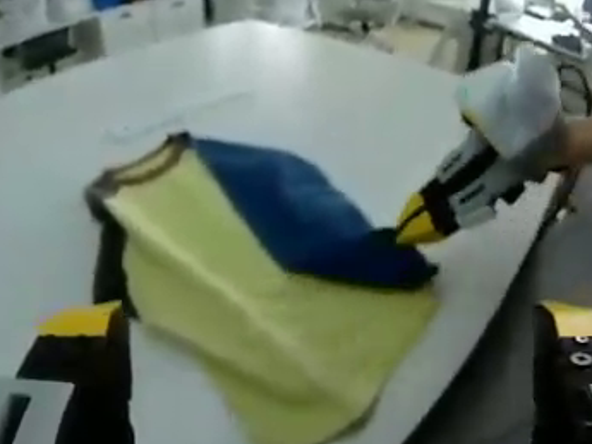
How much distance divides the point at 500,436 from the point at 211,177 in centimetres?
43.5

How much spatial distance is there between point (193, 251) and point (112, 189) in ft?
0.563

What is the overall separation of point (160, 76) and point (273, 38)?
421 millimetres

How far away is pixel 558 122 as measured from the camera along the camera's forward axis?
212mm

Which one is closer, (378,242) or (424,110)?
(378,242)

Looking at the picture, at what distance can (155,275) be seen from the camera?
324 millimetres

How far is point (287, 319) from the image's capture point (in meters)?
0.311

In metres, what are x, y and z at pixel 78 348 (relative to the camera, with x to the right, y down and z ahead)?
(-0.065, 0.040, 0.090)

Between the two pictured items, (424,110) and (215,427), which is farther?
(424,110)

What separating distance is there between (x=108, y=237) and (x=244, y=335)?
208 mm

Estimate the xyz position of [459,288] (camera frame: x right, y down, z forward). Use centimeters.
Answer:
(15.7, 7.1, 33.0)

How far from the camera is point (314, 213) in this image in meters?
0.394

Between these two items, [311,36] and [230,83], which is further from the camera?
[311,36]

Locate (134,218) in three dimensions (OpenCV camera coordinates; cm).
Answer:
(-18.0, 0.2, 37.9)

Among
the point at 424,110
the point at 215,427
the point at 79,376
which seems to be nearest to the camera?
the point at 79,376

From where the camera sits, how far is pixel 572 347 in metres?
0.072

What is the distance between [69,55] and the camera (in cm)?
244.5

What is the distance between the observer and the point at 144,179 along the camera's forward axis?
468 mm

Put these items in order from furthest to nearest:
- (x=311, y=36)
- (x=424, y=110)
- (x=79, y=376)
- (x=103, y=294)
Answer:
1. (x=311, y=36)
2. (x=424, y=110)
3. (x=103, y=294)
4. (x=79, y=376)

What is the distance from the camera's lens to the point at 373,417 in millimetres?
245

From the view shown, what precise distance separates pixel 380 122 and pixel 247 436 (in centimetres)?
51.4

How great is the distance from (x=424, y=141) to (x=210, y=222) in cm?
35.2

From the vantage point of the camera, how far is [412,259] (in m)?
0.334
